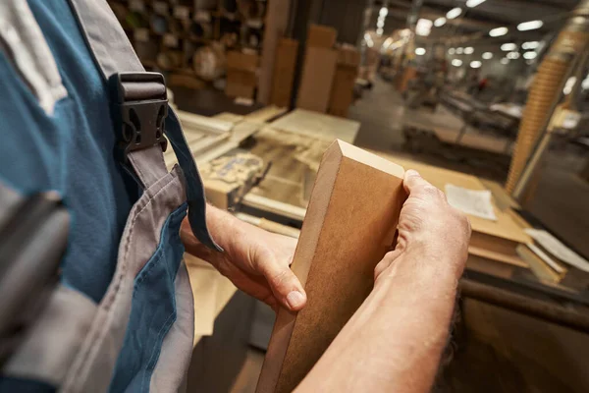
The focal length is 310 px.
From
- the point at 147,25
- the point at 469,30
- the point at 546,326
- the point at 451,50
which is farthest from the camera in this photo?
the point at 451,50

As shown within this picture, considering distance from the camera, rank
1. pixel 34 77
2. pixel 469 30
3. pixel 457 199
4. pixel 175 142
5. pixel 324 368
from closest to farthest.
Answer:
pixel 34 77 < pixel 324 368 < pixel 175 142 < pixel 457 199 < pixel 469 30

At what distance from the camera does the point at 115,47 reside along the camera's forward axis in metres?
0.44

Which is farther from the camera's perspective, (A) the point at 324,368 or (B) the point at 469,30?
(B) the point at 469,30

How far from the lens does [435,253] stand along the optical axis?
0.46 m

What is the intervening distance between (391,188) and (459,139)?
577cm

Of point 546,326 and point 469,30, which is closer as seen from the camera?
point 546,326

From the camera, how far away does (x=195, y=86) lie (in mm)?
4387

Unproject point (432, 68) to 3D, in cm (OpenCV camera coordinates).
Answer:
(460, -427, 1030)

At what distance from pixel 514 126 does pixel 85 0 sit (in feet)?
24.6

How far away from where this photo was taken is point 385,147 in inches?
204

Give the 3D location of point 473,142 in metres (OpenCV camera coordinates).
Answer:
(3.45, -1.03, 5.95)

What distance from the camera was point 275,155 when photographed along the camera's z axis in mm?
1871

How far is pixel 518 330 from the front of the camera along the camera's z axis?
2.12 meters

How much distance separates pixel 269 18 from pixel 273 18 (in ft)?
0.42

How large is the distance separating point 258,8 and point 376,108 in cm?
575

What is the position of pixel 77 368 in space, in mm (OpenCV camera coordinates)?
(-205, 163, 292)

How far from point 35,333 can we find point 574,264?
1.83 m

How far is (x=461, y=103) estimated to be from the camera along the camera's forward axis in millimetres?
8844

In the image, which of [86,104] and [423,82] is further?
[423,82]

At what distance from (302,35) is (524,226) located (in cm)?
387

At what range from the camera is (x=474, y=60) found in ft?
64.5

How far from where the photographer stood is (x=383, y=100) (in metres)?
10.7
